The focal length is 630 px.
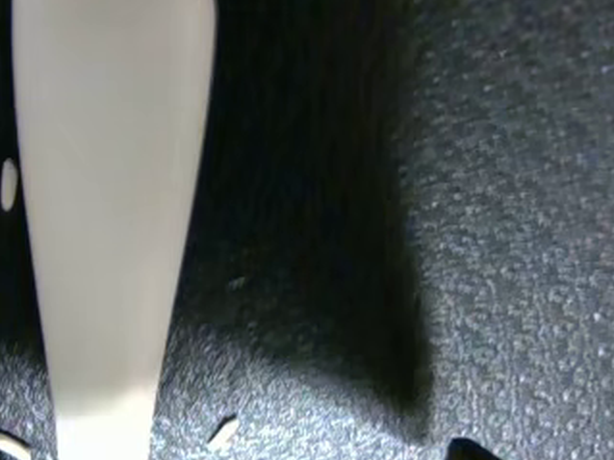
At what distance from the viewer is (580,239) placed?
96mm

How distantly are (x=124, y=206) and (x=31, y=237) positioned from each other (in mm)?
13

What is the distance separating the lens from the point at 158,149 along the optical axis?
0.08 metres

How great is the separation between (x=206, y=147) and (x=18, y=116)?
0.02 metres

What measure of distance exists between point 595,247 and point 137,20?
72 millimetres

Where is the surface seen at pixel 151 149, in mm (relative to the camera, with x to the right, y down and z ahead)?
(-20, -10, 78)

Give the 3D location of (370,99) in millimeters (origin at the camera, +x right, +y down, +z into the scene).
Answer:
(8, -17, 83)

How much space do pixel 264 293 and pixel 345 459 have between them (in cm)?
3.4

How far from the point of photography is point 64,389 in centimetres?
8.8

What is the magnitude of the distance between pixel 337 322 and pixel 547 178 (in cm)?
3.5

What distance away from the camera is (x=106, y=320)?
85 mm

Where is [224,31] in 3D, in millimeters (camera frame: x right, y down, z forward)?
(-10, -24, 76)

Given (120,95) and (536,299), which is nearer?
(120,95)

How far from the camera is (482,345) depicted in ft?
0.33

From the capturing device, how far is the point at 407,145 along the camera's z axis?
86 mm

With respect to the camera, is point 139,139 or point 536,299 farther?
point 536,299

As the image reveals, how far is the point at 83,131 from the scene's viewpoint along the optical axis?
76 millimetres

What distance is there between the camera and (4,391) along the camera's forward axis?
0.09 meters

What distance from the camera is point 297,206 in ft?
0.28
